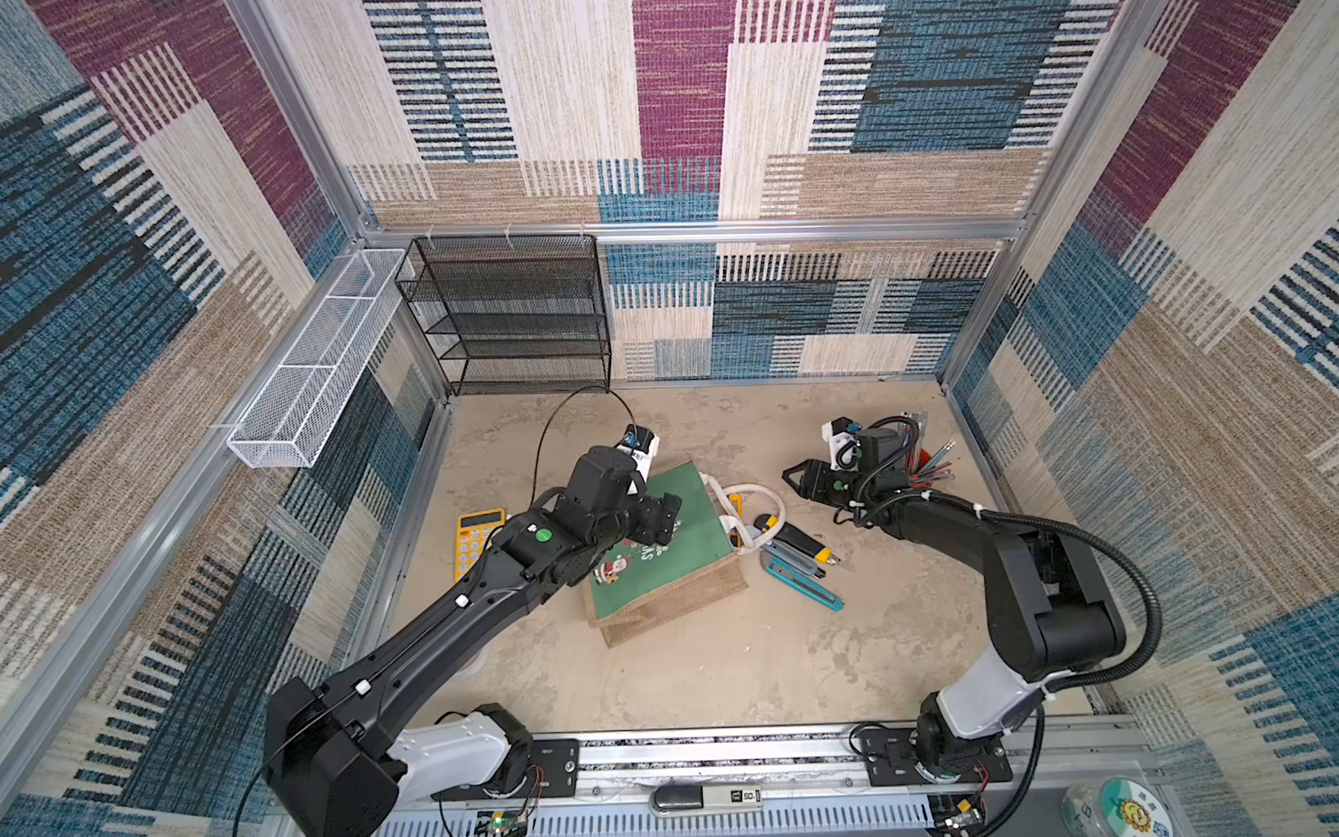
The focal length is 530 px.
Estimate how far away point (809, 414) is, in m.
1.196
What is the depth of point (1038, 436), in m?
0.974
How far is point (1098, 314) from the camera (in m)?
0.824
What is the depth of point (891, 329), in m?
1.178
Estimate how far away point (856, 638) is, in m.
0.865
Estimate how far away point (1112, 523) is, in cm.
81.0
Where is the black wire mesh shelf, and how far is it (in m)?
(497, 313), 1.114 m
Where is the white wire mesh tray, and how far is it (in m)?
(373, 281), 0.937 m
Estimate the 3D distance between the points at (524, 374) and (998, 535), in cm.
101.9
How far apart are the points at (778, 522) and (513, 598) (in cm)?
59.3
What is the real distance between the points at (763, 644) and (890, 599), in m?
0.238
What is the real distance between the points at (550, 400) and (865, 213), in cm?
75.2
